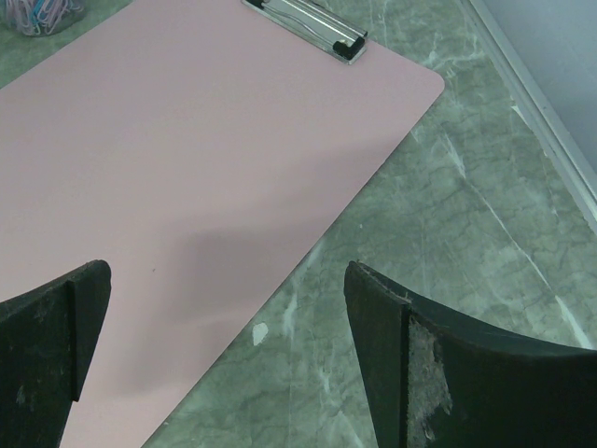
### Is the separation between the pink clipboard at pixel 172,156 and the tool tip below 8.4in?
yes

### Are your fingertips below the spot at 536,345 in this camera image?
no

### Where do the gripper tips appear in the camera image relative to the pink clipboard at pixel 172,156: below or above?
below

